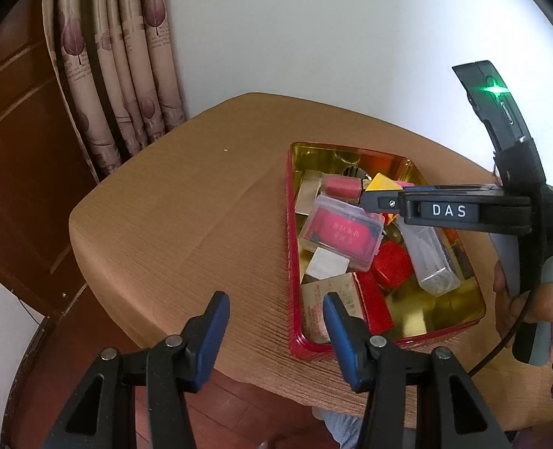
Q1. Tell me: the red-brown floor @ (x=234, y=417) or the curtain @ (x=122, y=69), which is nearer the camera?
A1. The curtain.

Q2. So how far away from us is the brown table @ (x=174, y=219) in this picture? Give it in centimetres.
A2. Roughly 25.4 centimetres from the viewpoint.

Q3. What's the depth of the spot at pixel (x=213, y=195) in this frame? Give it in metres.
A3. 0.280 metres from the camera.

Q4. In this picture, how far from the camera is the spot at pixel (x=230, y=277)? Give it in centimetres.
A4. The spot at pixel (x=230, y=277) sits about 20.9 centimetres away.

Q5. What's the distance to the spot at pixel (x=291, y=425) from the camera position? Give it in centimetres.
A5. About 50.5 centimetres from the camera.

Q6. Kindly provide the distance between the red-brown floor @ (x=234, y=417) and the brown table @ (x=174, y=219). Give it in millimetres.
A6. Best guess: 653 millimetres.

